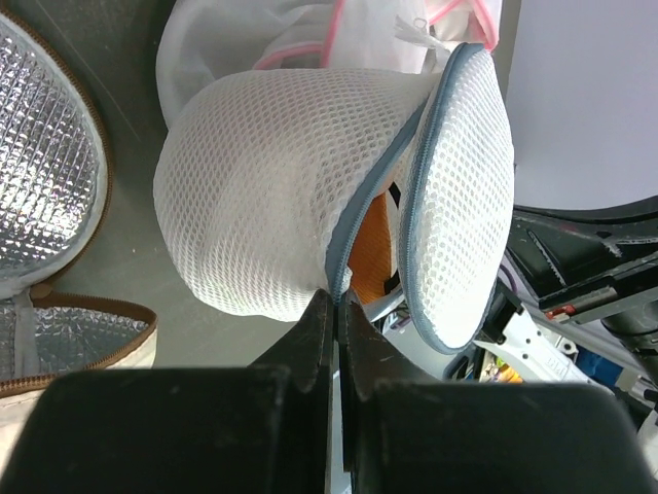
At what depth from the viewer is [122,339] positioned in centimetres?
23.9

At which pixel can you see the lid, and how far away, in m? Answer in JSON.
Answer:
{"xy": [465, 196], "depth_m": 0.154}

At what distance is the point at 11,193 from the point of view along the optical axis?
0.212 metres

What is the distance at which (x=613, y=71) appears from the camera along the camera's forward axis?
1.768 ft

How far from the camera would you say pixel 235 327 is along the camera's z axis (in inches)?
15.37

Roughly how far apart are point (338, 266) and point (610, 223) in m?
0.237

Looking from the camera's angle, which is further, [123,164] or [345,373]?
[123,164]

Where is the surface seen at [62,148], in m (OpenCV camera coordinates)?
(-0.151, -0.055, 0.220)

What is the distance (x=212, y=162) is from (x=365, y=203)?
65 mm

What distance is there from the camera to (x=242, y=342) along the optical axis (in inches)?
15.94

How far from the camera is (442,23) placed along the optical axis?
15.06 inches

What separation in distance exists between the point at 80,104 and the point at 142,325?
0.421 ft

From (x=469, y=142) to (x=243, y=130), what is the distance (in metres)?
0.085

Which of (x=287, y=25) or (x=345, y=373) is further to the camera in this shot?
(x=287, y=25)

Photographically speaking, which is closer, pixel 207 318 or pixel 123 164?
pixel 123 164

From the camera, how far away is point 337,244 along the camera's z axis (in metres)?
0.134

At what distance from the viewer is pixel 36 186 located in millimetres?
219

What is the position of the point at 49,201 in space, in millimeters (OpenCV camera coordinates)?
(-162, -26, 226)
